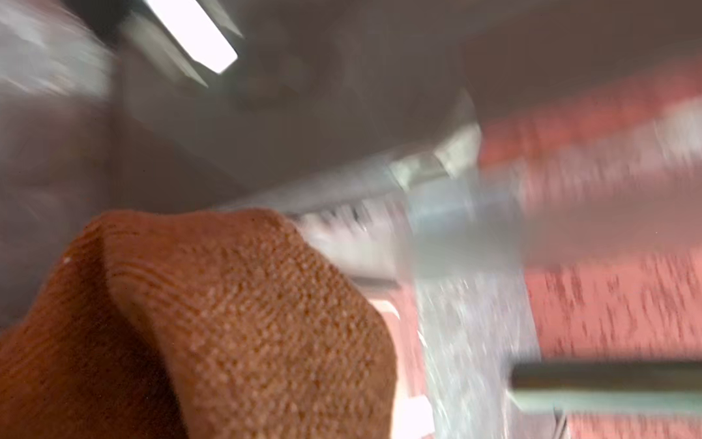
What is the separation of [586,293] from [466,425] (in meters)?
0.398

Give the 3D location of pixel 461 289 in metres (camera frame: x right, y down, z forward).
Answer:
(0.100, 0.061, 0.447)

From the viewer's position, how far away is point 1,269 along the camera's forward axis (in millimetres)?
108

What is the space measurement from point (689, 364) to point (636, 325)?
63.2 centimetres

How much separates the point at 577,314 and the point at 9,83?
2.446 ft

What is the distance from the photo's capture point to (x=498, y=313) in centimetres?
53.8

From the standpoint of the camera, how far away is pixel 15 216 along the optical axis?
0.112 meters

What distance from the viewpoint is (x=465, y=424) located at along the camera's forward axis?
1.266ft

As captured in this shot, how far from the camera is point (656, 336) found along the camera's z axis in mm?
670

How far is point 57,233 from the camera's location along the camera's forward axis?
12.3 cm

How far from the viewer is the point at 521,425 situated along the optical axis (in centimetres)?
52.4

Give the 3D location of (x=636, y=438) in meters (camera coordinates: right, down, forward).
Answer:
(0.373, 0.273, 0.685)

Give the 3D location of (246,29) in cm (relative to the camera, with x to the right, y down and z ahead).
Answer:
(-2.5, -4.1, 9.7)

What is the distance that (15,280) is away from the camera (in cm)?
11.1

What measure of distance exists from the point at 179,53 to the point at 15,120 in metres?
0.057

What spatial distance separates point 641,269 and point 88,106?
0.722 m

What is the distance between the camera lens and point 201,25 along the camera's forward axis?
9.6 centimetres
